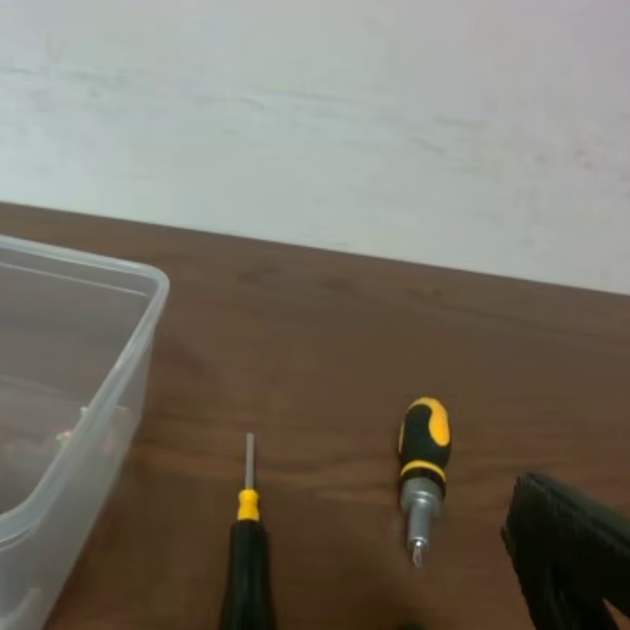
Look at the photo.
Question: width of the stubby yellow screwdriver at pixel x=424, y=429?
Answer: 2.4 cm

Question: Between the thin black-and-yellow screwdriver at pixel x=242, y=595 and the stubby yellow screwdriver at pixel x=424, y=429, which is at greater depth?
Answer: the stubby yellow screwdriver

